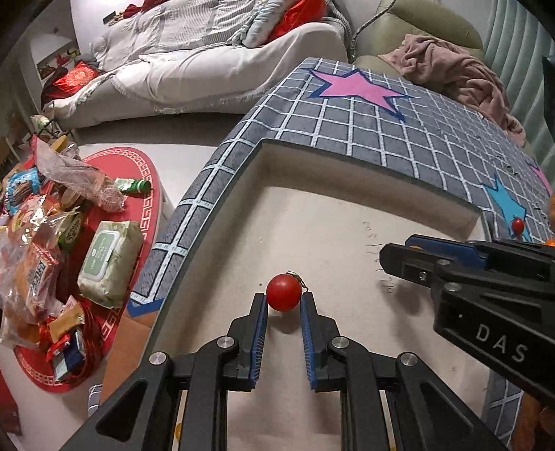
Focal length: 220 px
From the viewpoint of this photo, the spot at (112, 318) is 292 millimetres away.
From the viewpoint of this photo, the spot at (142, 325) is 119 millimetres away.
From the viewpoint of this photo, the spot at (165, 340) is 98 millimetres away.
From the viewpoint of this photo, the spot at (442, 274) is 71 millimetres away.
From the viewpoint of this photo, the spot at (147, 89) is 916 millimetres away.
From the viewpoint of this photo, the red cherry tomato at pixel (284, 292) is 115 millimetres away.
